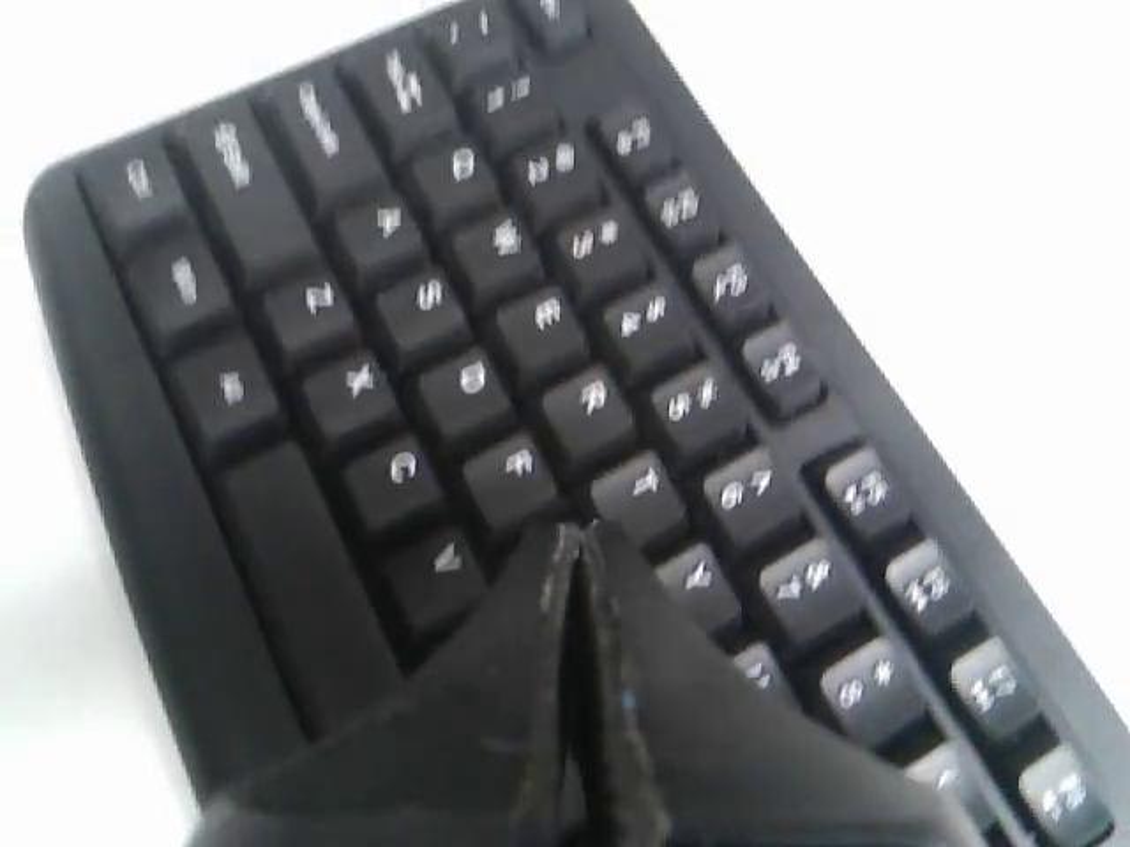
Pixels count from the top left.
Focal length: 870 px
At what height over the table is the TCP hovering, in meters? The tips are 0.054 metres up.
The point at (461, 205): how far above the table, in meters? It's 0.021 metres up.
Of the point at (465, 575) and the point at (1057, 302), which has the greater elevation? The point at (465, 575) is higher.
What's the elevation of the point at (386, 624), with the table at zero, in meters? It's 0.019 metres up.
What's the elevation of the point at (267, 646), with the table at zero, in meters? It's 0.016 metres up.
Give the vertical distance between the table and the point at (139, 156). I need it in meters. It's 0.017 metres up.
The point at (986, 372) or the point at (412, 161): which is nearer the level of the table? The point at (986, 372) is lower.
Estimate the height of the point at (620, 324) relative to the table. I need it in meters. Its height is 0.023 metres.
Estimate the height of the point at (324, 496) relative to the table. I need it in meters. Its height is 0.019 metres.
